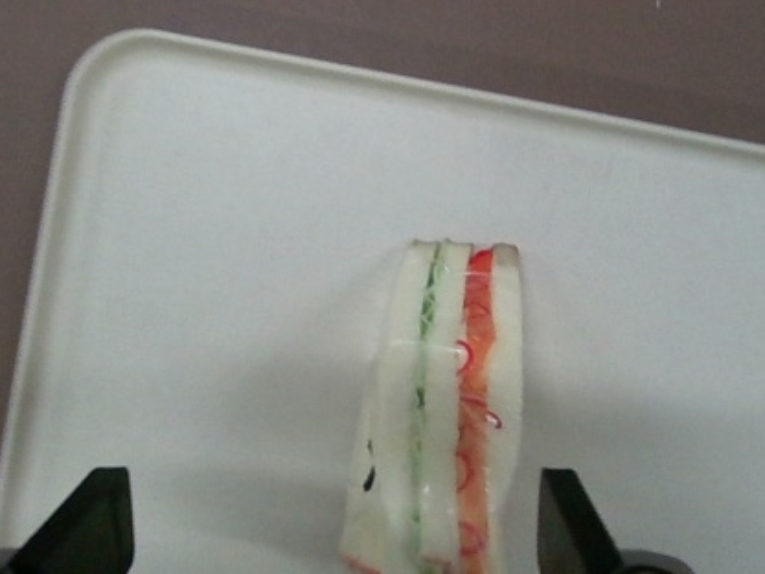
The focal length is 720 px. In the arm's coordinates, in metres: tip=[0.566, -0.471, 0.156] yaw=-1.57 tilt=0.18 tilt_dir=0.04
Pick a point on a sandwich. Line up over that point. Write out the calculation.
Sandwich: at (436, 427)
Going straight down, the gripper lands at: (364, 391)
Offset right in the picture ~ 0.027 m
Offset up in the picture ~ -0.007 m
Picture right, in the arm's axes = (cos(yaw), sin(yaw)) = (cos(-1.57), sin(-1.57)) = (0.001, -1.000)
Picture up, in the arm's axes = (-sin(yaw), cos(yaw)) = (1.000, 0.001)
Move = offset right * picture right + offset up * picture up = 0.027 * (0.001, -1.000) + (-0.007) * (1.000, 0.001) = (-0.007, -0.027) m
New position = tip + move = (0.566, -0.471) + (-0.007, -0.027) = (0.559, -0.498) m
Distance to move = sqrt((-0.007)**2 + (-0.027)**2) = 0.028 m
Lined up already (within 0.02 m)? 0.028 >= 0.02, so no
